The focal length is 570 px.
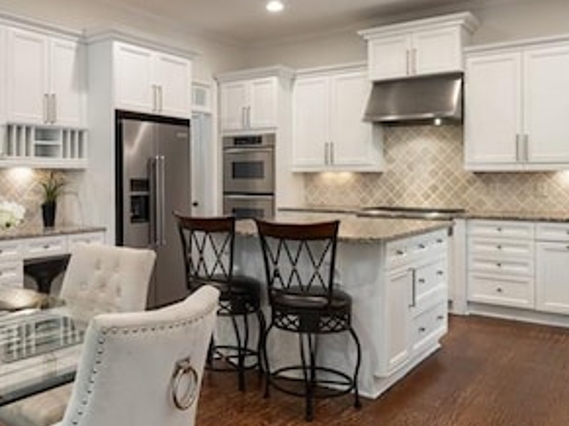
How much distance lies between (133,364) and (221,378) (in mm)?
2581

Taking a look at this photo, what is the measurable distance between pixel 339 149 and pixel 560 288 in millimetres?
2506

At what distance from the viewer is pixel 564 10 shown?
566cm

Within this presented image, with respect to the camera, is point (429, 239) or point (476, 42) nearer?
point (429, 239)

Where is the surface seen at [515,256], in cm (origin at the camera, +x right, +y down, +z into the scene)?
(198, 37, 539)

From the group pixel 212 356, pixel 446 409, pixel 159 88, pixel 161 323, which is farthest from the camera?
pixel 159 88

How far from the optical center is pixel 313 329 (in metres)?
3.13

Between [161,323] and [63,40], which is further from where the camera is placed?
[63,40]

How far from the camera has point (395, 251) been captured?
3.51 m

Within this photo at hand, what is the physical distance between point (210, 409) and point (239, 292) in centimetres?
67

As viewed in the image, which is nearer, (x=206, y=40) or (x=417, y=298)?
(x=417, y=298)

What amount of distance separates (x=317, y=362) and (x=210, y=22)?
4.36 metres

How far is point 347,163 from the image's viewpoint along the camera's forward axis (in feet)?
21.3

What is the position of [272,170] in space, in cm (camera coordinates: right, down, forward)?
(-16, -49, 665)

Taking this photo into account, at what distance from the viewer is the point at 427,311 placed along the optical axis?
4108 mm

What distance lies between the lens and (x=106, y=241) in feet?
16.0

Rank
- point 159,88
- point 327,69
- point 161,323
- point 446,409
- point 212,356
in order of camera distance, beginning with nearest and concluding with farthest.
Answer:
point 161,323, point 446,409, point 212,356, point 159,88, point 327,69

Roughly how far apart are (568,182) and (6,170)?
16.5 ft

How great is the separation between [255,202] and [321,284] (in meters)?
3.41

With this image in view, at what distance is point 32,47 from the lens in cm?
431

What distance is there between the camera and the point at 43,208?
464cm

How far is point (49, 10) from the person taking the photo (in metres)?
4.81

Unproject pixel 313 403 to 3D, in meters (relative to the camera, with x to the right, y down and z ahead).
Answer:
(0.14, 1.06, 3.31)
